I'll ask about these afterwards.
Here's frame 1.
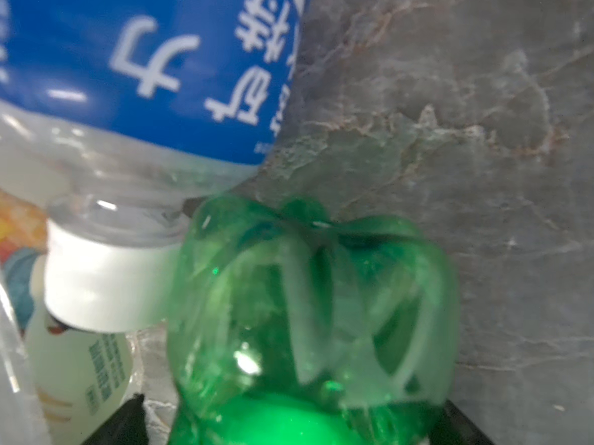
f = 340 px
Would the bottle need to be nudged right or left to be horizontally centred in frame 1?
right

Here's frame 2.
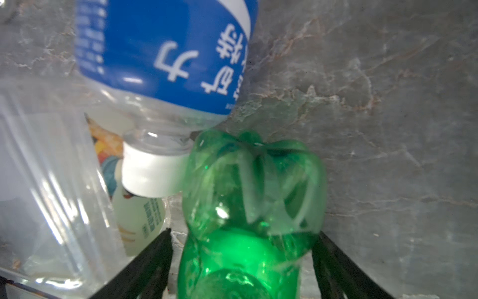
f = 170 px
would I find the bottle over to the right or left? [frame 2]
left

